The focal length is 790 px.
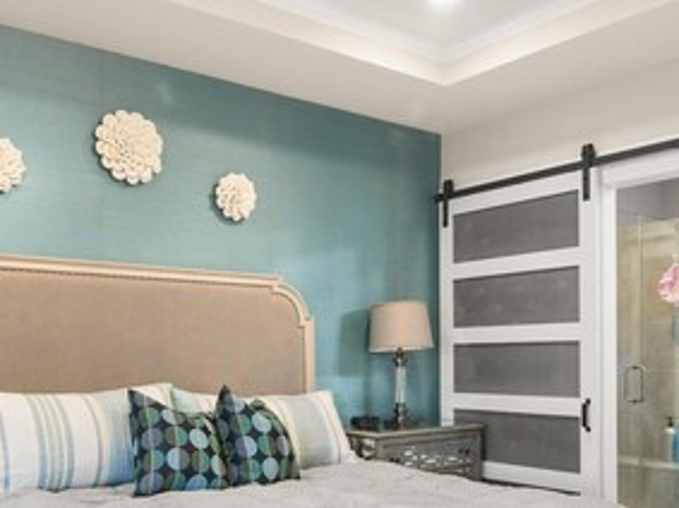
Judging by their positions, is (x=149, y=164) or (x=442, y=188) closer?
(x=149, y=164)

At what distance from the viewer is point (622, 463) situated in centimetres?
433

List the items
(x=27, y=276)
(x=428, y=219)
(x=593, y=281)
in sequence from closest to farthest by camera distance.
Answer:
(x=27, y=276)
(x=593, y=281)
(x=428, y=219)

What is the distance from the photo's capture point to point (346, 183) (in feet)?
15.5

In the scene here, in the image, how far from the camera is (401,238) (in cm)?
497

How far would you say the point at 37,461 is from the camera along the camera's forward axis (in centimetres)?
274

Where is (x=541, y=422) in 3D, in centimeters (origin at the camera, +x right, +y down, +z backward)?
(113, 96, -440)

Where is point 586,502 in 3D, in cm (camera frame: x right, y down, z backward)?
(81, 82, -253)

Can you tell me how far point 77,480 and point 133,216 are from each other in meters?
1.42

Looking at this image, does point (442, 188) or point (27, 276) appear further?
point (442, 188)

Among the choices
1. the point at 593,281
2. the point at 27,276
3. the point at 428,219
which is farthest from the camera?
the point at 428,219

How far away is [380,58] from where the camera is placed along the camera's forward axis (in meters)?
4.11

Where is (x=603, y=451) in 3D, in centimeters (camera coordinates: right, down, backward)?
(139, 105, -409)

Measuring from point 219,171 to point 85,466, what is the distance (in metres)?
1.81

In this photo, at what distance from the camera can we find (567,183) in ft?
14.5

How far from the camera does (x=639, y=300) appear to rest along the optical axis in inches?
186

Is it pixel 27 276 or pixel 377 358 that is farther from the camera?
pixel 377 358

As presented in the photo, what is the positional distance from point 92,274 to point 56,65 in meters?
0.94

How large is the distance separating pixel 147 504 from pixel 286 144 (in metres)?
2.43

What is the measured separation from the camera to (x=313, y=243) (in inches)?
178

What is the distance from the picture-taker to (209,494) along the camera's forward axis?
2660 millimetres

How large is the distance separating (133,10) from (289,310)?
1.66 m

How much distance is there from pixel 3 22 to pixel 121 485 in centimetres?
204
